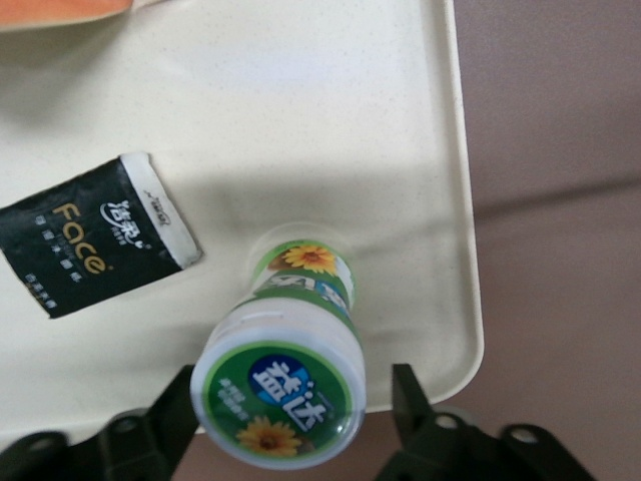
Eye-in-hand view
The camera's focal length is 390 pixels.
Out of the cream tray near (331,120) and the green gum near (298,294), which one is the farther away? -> The cream tray.
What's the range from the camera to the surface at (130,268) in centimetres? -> 16.6 centimeters.
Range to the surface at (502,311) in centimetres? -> 19.4 centimeters.
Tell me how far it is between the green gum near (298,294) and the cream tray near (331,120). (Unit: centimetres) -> 8.0 centimeters.
